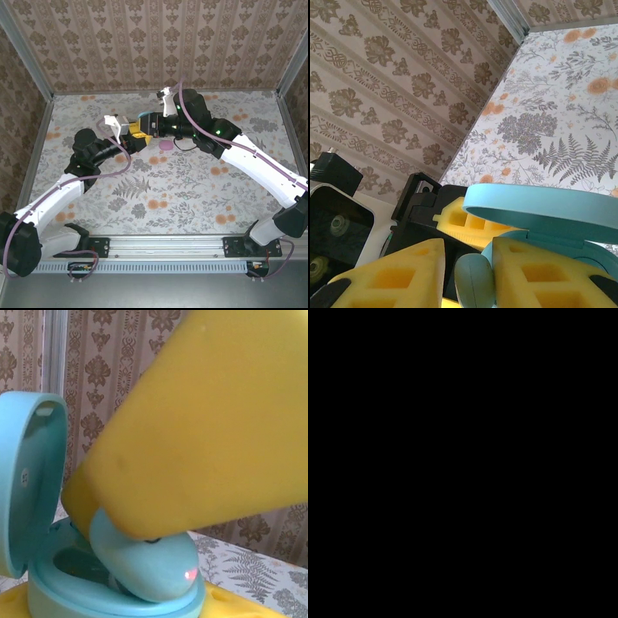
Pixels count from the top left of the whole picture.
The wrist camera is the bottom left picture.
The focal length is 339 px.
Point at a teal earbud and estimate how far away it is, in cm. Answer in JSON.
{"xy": [147, 568], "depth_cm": 5.5}
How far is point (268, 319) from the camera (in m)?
0.035
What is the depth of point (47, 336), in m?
0.795
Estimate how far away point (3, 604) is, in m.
0.071
